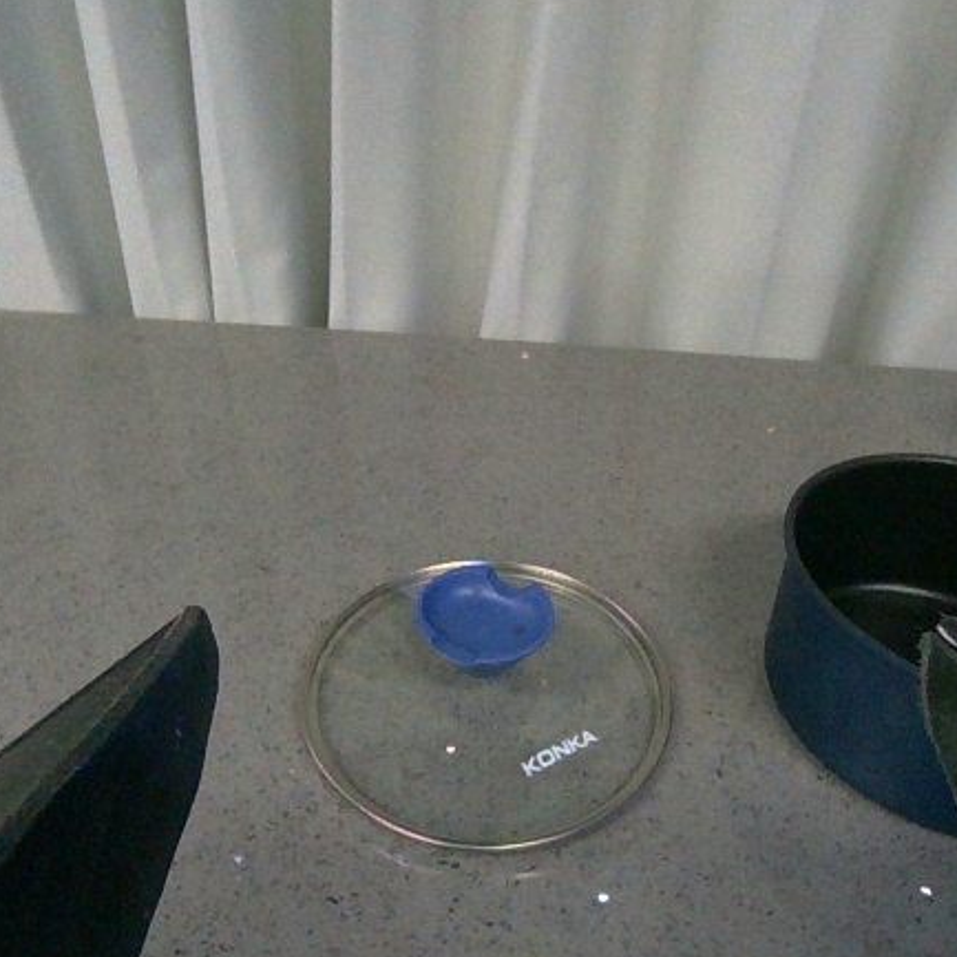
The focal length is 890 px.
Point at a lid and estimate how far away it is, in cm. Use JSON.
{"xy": [489, 706], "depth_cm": 40.3}
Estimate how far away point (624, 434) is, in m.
0.616
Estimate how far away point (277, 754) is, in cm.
37.7
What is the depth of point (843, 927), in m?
0.319
